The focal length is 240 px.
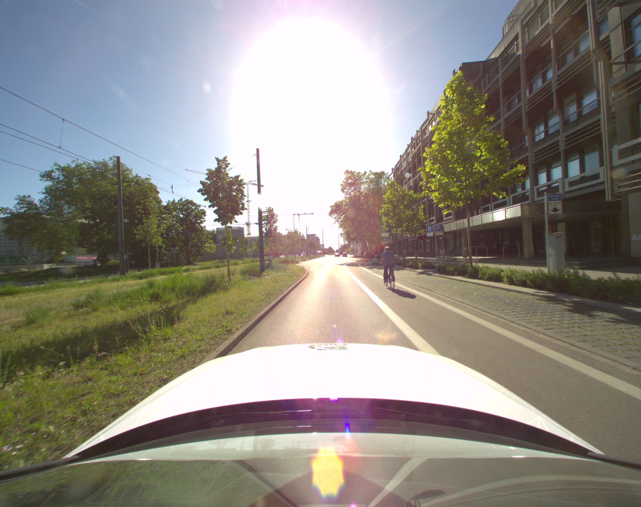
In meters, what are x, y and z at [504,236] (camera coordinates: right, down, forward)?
(18.42, -1.57, 24.60)

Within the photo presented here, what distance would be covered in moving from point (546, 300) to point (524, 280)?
7.10 ft

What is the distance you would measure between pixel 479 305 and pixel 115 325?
8776 millimetres

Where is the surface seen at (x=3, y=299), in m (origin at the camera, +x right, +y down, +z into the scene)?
(-13.23, 1.92, 9.86)

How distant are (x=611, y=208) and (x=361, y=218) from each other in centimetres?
3674

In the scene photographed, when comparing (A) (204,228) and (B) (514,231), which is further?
(A) (204,228)

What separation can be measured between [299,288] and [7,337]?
7964 mm

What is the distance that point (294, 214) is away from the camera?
43598 mm

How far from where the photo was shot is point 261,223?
19040 millimetres

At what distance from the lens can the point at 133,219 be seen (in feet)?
116

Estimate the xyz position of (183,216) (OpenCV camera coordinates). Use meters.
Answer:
(-34.74, -8.67, 58.81)

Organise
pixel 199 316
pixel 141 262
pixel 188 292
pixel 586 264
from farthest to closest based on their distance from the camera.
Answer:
pixel 141 262 > pixel 586 264 > pixel 188 292 > pixel 199 316

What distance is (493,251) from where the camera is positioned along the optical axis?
25416 millimetres

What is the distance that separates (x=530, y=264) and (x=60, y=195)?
2541 inches

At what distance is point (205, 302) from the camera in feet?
25.0

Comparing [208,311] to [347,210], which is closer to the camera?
[208,311]

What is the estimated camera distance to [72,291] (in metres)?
11.7

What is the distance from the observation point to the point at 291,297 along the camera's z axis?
8.49 meters

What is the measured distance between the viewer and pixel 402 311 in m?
6.11

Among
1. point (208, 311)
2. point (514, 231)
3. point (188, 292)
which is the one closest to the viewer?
point (208, 311)

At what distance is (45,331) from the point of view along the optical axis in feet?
16.7

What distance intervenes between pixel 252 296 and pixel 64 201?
62012 millimetres

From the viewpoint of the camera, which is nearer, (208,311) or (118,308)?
(208,311)
